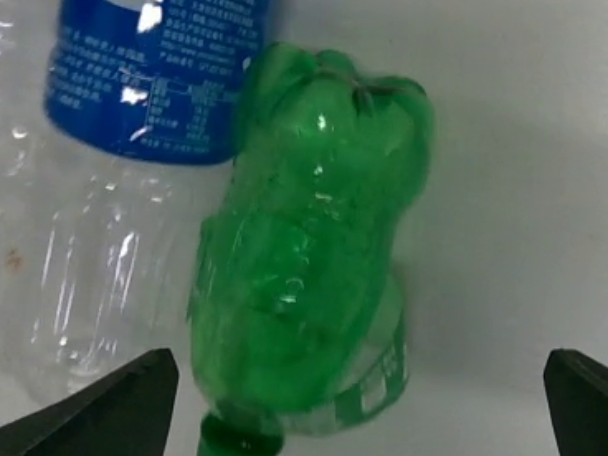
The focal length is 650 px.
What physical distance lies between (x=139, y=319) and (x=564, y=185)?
17.2 centimetres

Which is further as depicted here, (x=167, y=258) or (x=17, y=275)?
(x=17, y=275)

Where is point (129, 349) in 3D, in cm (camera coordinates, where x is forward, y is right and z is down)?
(27.7, -7.2, 5.1)

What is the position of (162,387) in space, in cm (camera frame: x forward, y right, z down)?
(14.3, -3.0, 3.5)

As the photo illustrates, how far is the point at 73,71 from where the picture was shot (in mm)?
200

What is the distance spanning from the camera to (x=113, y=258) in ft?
0.871

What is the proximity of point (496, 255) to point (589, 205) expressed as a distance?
3.5 cm

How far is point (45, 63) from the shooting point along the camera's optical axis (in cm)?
27.8

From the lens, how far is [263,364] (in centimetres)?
20.3

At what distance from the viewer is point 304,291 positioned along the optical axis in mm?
200

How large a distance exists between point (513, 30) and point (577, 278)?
0.280ft

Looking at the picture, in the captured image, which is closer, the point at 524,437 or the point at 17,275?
the point at 524,437

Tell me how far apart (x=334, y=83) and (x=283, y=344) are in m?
0.080

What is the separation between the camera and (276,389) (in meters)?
0.202

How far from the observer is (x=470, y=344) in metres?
0.233

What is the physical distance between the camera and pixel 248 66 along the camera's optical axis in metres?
0.210

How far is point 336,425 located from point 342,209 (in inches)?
2.89

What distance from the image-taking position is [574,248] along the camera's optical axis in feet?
0.697

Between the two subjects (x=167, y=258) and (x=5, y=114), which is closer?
(x=167, y=258)

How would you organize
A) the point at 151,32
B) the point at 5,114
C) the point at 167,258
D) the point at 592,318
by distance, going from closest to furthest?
1. the point at 151,32
2. the point at 592,318
3. the point at 167,258
4. the point at 5,114

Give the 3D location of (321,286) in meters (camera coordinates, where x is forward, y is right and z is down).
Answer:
(0.200, 0.006, 0.018)

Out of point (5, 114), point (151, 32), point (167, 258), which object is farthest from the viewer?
point (5, 114)

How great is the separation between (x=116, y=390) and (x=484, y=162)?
14.7cm
